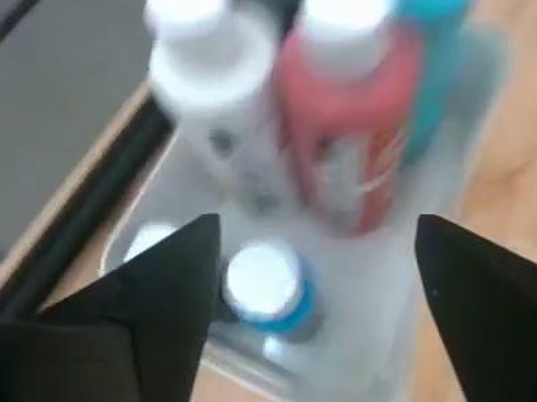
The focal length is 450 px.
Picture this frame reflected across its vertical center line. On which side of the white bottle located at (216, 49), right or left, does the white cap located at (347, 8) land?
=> Left.
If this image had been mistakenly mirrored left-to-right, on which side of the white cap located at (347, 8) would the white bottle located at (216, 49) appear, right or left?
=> Right.
